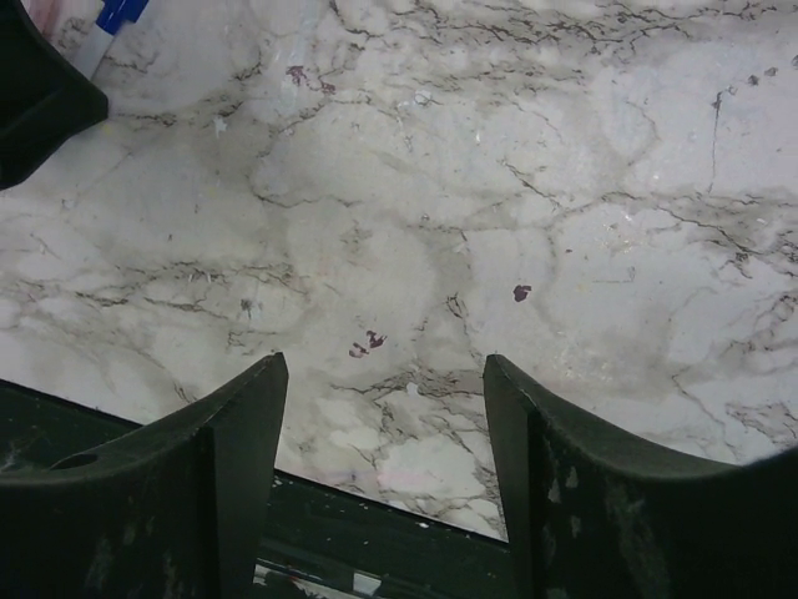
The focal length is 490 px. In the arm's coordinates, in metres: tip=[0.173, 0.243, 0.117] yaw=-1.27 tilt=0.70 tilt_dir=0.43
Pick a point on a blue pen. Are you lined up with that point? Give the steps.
Blue pen: pixel (104, 31)
Spot straight below the gripper: (414, 304)
Offset right in the image ~ -0.150 m
Offset up in the image ~ 0.137 m
Image right, in the arm's axes = (cos(yaw), sin(yaw)) = (cos(-1.27), sin(-1.27)) = (0.296, -0.955)
Image up, in the arm's axes = (-sin(yaw), cos(yaw)) = (0.955, 0.296)
Move = offset right * image right + offset up * image up = -0.150 * (0.296, -0.955) + 0.137 * (0.955, 0.296) = (0.086, 0.184) m
Target = tip + move = (0.173, 0.243) + (0.086, 0.184) = (0.259, 0.427) m
Length of the move = sqrt(0.086**2 + 0.184**2) = 0.203 m
Lined up (within 0.02 m)? 0.203 >= 0.02, so no
